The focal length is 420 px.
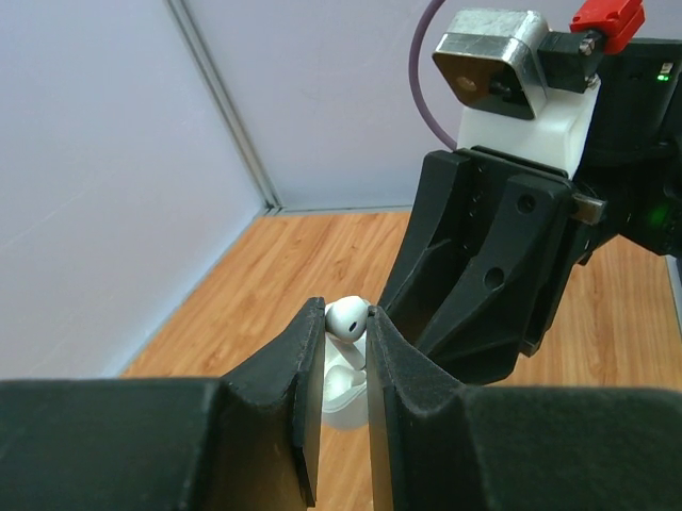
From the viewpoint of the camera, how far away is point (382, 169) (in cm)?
82.5

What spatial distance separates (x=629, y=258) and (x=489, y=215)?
1.376 ft

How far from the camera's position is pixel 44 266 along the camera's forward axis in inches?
22.30

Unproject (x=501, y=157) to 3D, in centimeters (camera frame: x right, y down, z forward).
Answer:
(7.3, -4.8, 19.6)

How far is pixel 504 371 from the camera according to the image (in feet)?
0.679

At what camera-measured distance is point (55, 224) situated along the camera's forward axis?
0.578m

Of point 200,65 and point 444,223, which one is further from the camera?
point 200,65

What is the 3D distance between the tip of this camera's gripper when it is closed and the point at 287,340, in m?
0.048

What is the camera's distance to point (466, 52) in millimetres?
165

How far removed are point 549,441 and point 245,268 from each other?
2.489 feet

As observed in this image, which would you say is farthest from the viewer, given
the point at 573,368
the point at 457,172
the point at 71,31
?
the point at 71,31

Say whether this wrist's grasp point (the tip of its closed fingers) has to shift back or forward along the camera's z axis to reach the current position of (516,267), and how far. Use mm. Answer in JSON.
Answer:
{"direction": "forward", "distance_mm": 20}

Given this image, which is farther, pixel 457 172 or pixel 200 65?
pixel 200 65

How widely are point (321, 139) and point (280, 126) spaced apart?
0.090m

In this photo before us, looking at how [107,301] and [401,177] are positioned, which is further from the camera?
[401,177]

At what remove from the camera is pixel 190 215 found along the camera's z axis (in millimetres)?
788

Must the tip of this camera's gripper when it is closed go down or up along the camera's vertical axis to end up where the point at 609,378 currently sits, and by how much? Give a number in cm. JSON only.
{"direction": "down", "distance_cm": 9.8}

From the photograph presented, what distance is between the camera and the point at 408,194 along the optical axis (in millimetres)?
842

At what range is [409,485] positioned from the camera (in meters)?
0.055

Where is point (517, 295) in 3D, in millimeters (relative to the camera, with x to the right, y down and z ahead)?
(76, 16, 186)

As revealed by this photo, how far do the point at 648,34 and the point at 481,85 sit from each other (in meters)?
0.517

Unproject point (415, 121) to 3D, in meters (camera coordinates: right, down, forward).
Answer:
(0.119, -0.243, 0.734)

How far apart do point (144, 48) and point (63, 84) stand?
6.53 inches

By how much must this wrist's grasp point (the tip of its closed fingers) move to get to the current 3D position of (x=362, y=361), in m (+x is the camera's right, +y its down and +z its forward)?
(0.007, 0.021, 0.012)

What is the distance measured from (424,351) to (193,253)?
701 mm

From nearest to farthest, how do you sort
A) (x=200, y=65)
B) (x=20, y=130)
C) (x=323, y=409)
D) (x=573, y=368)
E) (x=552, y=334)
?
(x=323, y=409) < (x=573, y=368) < (x=552, y=334) < (x=20, y=130) < (x=200, y=65)

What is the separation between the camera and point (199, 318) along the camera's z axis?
0.685 meters
